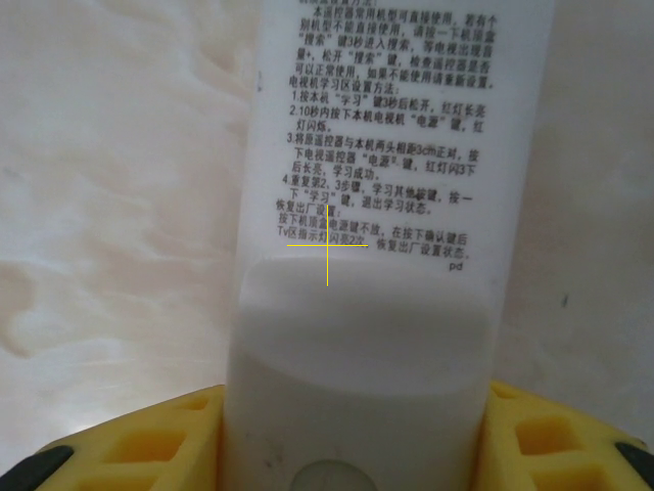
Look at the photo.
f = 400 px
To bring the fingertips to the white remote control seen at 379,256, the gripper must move 0.008 m right, 0.043 m up and 0.011 m back.
